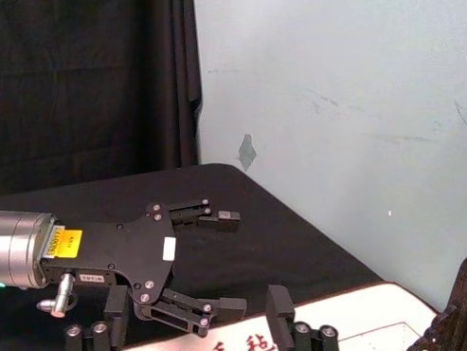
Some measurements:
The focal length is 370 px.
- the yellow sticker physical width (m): 0.020
